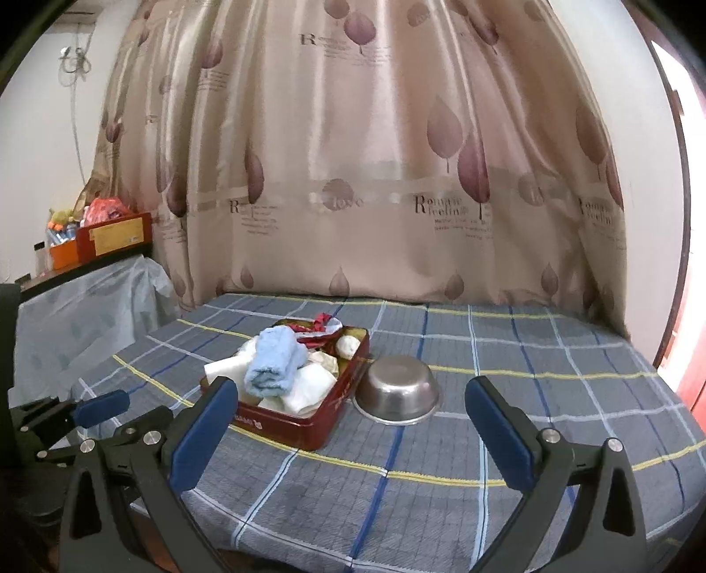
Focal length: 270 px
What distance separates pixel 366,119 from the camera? 52.8cm.
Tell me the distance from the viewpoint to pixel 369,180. 58.2cm.
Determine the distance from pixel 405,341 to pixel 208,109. 83.3cm.
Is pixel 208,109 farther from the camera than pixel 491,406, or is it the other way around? Pixel 208,109.
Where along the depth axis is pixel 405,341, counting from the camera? 51.1cm.
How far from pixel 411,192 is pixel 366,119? 20.6cm.
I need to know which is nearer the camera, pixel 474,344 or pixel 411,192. Pixel 474,344.
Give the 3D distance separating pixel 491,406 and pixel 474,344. 44.0cm.
